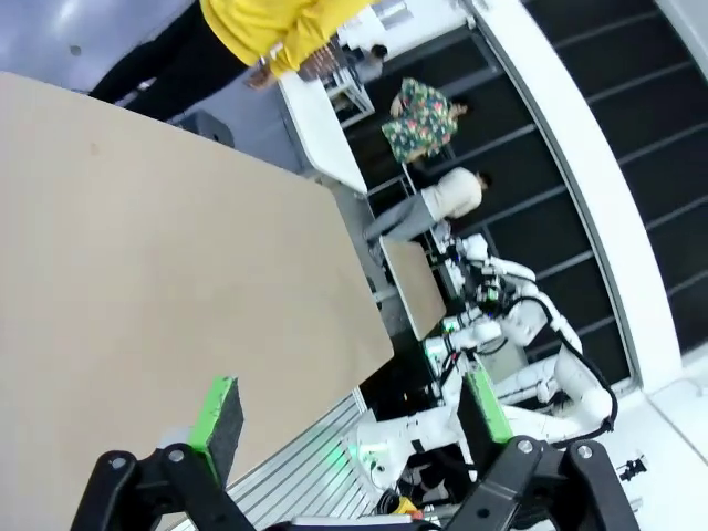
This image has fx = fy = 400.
<question>From the camera, how far is the beige counter at column 144, row 277? No need to be exact. Say it as you would aloud.</question>
<answer>forty-eight centimetres</answer>
<question>Point column 44, row 282 or point column 131, row 363, which one's closer?</question>
<answer>point column 44, row 282</answer>
<question>For this image, determine the depth of point column 644, row 431. No need to be exact. Say it as you would aloud.</question>
<answer>two hundred ninety-three centimetres</answer>
<question>distance camera point column 563, row 251
No need to be exact. Say it as you would aloud.</question>
<answer>three hundred eighty-two centimetres</answer>
<question>Quick one: depth of point column 29, row 163? No need to be exact. Say it as you would aloud.</question>
<answer>thirty-five centimetres</answer>
<question>Point column 431, row 364 — depth? No need to be exact. Say it as you would aloud.</question>
<answer>two hundred centimetres</answer>
<question>Judge whether point column 404, row 139 lies more than 710 centimetres away from the camera. (yes/no)</question>
<answer>no</answer>
<question>Next, the distance between the beige counter at column 144, row 277 and point column 29, row 163. No need to be exact. Say it as you would aloud.</question>
<answer>twenty-two centimetres</answer>
